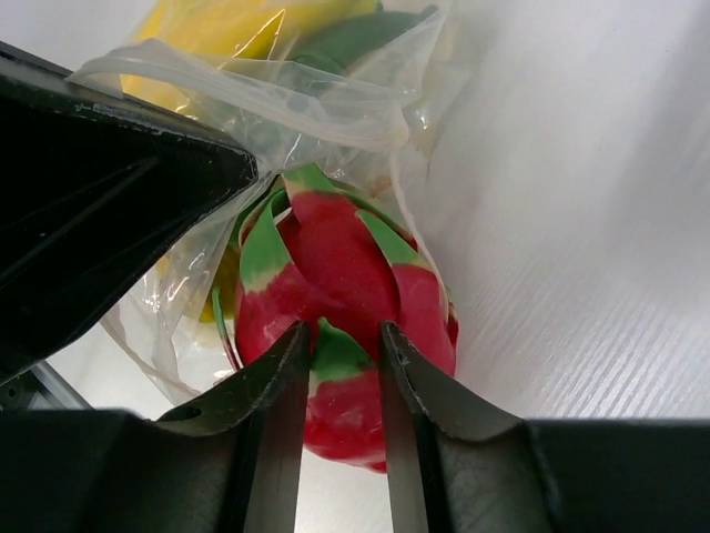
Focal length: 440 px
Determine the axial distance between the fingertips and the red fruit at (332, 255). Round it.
2cm forward.
